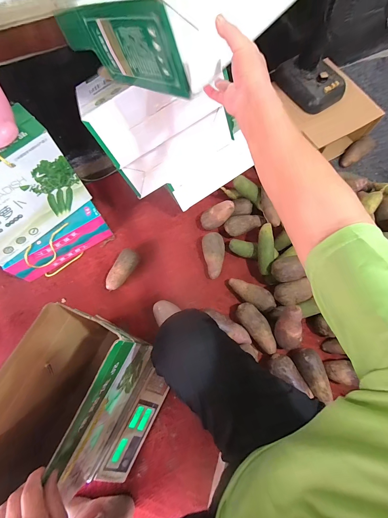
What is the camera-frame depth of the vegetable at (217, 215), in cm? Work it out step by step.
Edges: (201, 225), (234, 204)
Real size across the line of sight ≈ 14.5 cm
Size in pixels = √((234 - 201)² + (225 - 204)²) = 39 px
Focal length ≈ 240 px
Distance = focal length · real size / size in pixels = 240 · 14.5 / 39 = 89.2 cm
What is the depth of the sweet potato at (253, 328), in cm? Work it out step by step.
Edges: (238, 305), (276, 352)
Real size across the line of sight ≈ 19.0 cm
Size in pixels = √((276 - 238)² + (352 - 305)²) = 60 px
Distance = focal length · real size / size in pixels = 240 · 19.0 / 60 = 76.0 cm
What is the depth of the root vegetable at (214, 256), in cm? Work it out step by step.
Edges: (209, 232), (218, 277)
Real size across the line of sight ≈ 15.9 cm
Size in pixels = √((218 - 209)² + (277 - 232)²) = 46 px
Distance = focal length · real size / size in pixels = 240 · 15.9 / 46 = 83.0 cm
